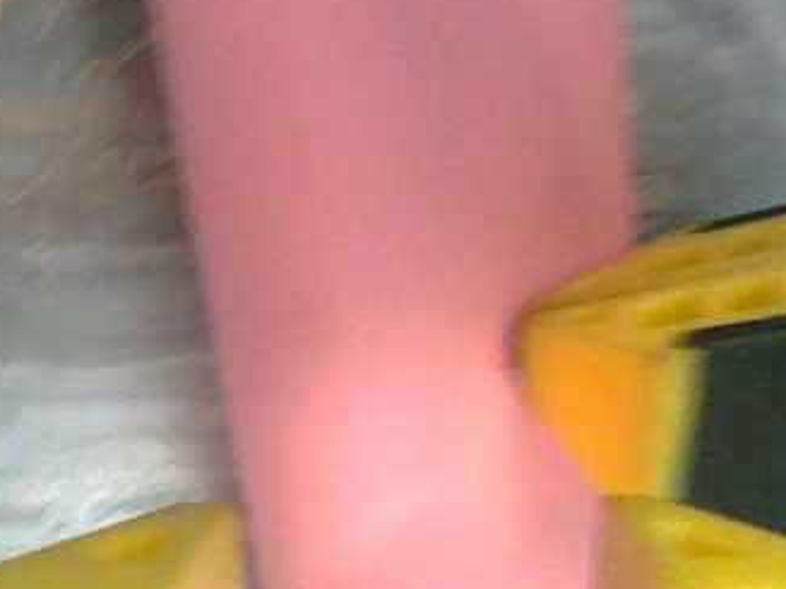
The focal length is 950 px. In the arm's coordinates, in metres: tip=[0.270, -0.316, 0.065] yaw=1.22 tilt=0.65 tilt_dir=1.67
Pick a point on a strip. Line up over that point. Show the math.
Strip: at (388, 102)
Going straight down, the gripper lands at: (212, 390)
Offset right in the image ~ 0.028 m
Offset up in the image ~ 0.039 m
Image right, in the arm's axes = (cos(yaw), sin(yaw)) = (cos(1.22), sin(1.22)) = (0.344, 0.939)
Image up, in the arm's axes = (-sin(yaw), cos(yaw)) = (-0.939, 0.344)
Move = offset right * image right + offset up * image up = 0.028 * (0.344, 0.939) + 0.039 * (-0.939, 0.344) = (-0.027, 0.040) m
Goal = tip + move = (0.270, -0.316) + (-0.027, 0.040) = (0.243, -0.276) m
Distance to move = sqrt((-0.027)**2 + 0.040**2) = 0.048 m
Lined up to begin with (within 0.02 m)? 0.048 >= 0.02, so no
